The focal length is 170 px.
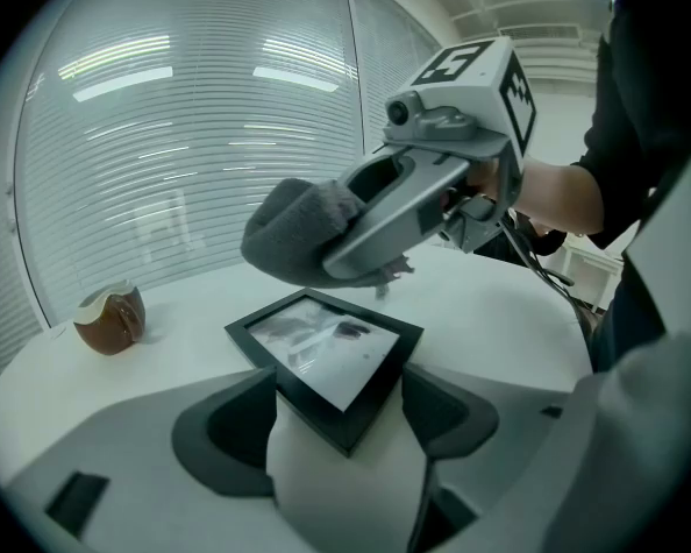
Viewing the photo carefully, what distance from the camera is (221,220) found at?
0.374 m

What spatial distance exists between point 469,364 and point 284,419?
0.142 meters

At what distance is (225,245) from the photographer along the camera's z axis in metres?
0.398

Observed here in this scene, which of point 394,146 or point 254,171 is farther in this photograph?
point 254,171

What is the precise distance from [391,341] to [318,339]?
6.1 cm

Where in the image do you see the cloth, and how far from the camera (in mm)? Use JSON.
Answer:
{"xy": [297, 219], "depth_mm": 91}

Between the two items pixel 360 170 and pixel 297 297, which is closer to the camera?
pixel 360 170

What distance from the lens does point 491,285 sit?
9.63 inches

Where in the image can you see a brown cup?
[111, 319]

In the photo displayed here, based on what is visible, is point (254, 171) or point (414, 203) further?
point (254, 171)

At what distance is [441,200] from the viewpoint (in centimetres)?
10.3

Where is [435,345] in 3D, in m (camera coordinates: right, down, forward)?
(0.081, 0.061, 0.143)

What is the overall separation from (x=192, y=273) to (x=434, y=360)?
1.721ft

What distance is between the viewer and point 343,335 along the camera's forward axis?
145 millimetres

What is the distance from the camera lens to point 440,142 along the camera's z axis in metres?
0.103

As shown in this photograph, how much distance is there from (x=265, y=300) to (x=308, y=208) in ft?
0.592

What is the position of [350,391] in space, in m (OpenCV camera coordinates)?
(0.004, 0.071, 0.096)

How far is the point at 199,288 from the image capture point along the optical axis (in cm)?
27.4

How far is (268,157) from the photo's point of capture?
39.5 cm
